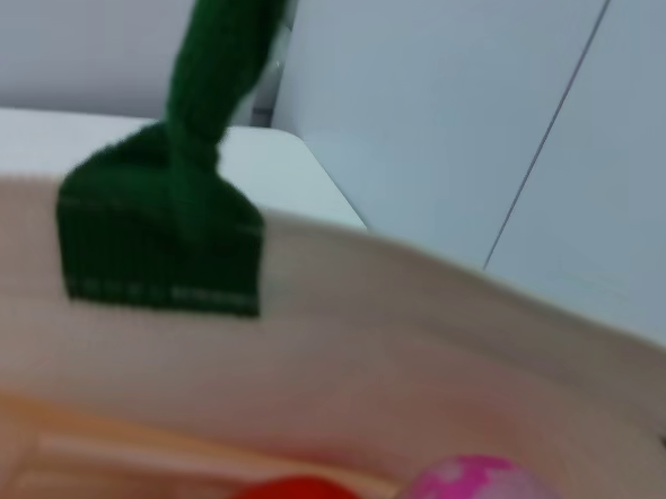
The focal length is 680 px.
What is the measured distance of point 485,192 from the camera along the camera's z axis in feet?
1.483

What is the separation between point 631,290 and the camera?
34.0 cm

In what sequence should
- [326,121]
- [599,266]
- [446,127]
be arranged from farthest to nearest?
[326,121], [446,127], [599,266]

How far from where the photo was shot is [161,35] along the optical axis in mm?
702

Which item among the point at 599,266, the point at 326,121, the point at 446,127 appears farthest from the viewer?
the point at 326,121

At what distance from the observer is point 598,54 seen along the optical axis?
1.206ft

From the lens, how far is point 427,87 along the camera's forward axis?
0.523m

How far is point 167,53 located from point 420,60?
0.998 ft

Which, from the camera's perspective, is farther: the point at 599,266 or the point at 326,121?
the point at 326,121

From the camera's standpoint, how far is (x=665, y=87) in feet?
1.087

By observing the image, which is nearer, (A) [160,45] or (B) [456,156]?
(B) [456,156]

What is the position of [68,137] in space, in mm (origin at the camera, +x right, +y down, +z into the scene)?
(-234, -99, 615)

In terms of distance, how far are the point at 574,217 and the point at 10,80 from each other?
0.537 metres

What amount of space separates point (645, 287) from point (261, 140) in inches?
17.89

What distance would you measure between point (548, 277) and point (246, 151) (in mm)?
367

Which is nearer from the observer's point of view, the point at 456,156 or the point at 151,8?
the point at 456,156

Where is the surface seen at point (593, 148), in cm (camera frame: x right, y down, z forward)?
(14.1, -5.5, 37.1)

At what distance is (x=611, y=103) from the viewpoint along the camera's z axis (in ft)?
1.184

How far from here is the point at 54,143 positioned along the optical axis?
59.9cm

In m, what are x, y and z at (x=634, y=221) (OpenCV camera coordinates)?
(0.151, -0.014, 0.342)

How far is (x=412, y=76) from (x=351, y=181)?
0.402ft

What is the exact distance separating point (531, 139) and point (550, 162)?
2.3 cm

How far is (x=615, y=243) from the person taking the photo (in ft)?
1.153
